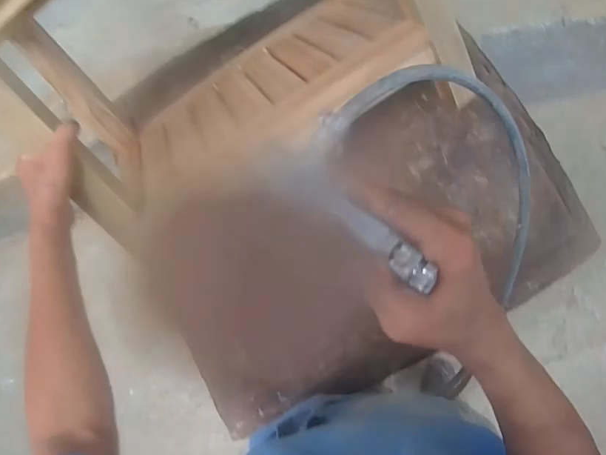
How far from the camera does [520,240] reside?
0.370 meters

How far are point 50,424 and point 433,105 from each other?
74.6 centimetres

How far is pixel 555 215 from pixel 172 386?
123.5 cm

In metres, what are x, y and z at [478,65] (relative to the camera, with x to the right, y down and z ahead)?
(0.337, -0.301, 0.772)

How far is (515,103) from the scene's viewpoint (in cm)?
75.7

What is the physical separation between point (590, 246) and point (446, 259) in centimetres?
62.1

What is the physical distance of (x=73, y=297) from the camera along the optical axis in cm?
38.2

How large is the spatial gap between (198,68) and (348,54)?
0.437m

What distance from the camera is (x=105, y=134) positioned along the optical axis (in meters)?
0.697

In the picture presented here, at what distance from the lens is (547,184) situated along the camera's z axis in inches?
27.76

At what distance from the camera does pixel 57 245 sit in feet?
1.289

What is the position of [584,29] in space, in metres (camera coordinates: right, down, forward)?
(0.788, -0.539, 0.981)

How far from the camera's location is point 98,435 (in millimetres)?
308

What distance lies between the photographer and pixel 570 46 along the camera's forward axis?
1.079m

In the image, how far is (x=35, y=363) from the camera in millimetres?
324

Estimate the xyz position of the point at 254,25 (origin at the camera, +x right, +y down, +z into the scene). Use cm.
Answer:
(-8.6, -41.2, 85.9)
